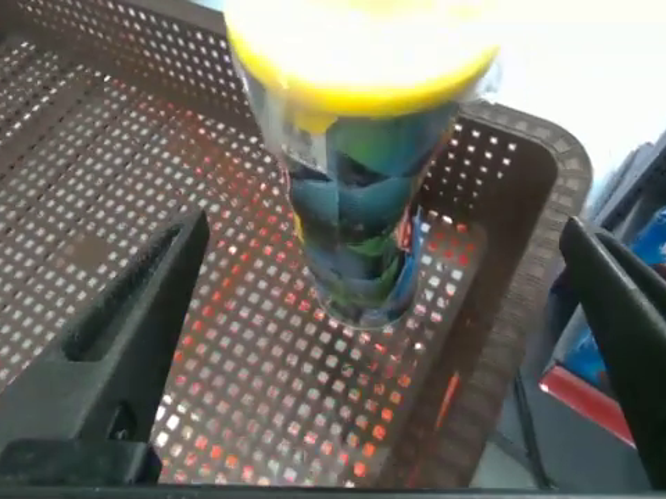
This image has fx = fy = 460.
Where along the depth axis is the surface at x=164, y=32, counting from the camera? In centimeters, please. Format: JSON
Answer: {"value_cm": 33.9}
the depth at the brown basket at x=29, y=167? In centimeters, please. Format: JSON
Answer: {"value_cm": 36.4}
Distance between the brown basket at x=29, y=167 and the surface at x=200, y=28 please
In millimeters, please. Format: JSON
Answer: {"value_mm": 178}
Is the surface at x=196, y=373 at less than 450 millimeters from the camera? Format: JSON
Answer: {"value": true}
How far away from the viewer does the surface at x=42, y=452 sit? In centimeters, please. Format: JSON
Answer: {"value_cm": 6.5}
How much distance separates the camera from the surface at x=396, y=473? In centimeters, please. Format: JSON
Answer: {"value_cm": 24.7}
